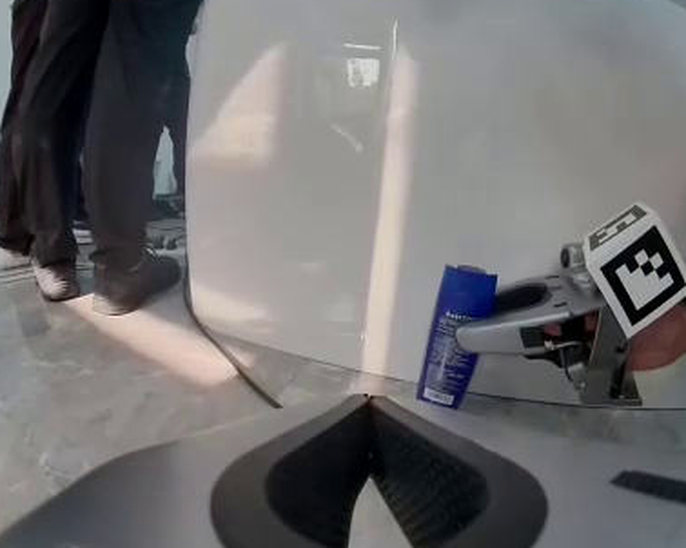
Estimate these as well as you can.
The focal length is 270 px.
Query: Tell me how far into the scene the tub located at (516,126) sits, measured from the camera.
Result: 22.9 cm
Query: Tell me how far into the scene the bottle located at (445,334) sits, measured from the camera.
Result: 23.4 cm
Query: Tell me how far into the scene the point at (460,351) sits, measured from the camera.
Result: 22.9 cm
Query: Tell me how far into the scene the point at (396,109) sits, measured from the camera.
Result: 26.5 cm
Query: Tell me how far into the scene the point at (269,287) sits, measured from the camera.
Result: 37.5 cm
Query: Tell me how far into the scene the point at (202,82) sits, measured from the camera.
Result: 33.6 cm
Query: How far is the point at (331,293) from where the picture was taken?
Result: 34.6 cm
